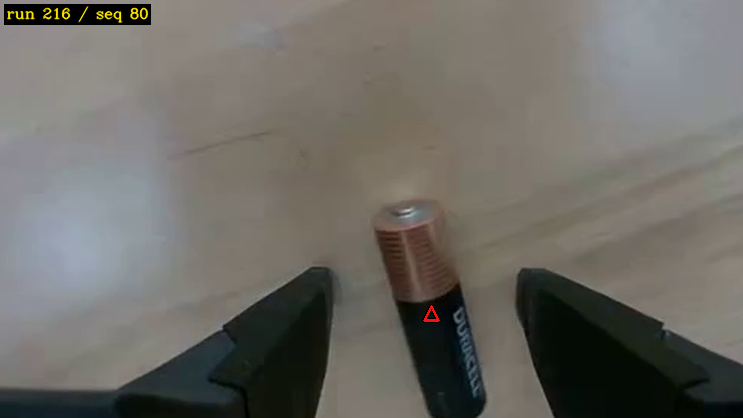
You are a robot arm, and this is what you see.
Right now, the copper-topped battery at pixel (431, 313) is 1.0 centimetres from the gripper tips.
